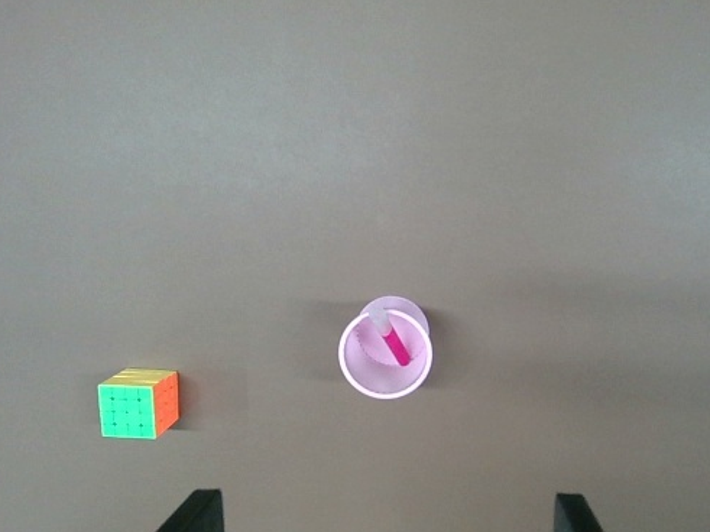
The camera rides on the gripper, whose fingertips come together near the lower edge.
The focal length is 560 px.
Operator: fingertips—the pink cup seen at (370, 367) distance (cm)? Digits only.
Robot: 44.4
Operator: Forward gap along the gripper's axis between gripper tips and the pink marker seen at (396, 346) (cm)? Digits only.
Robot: 44.9
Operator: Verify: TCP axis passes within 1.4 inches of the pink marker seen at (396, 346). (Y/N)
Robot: Y
